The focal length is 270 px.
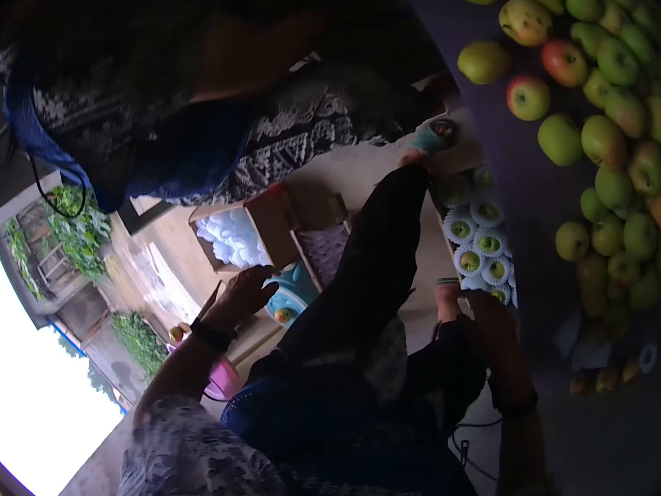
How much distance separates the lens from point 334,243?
753 mm

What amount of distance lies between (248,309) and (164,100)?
326mm

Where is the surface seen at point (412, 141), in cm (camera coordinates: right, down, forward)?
(24.4, -31.7, 73.2)

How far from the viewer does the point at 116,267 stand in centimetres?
367.2

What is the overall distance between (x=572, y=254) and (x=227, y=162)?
1.927 feet

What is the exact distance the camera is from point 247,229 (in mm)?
1083

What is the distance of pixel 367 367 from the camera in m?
0.344

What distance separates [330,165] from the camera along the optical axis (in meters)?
0.942

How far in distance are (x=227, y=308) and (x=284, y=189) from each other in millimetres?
733

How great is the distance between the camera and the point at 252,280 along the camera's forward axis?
0.423 m

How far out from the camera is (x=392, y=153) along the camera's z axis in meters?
0.788

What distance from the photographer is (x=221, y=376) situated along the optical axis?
3.302 ft

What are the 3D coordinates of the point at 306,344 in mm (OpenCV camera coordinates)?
(-32, 130, 348)

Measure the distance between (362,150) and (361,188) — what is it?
0.448ft

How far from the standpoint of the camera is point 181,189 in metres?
0.443

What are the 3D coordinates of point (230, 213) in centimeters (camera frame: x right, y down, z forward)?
(-40.0, -13.8, 101.9)
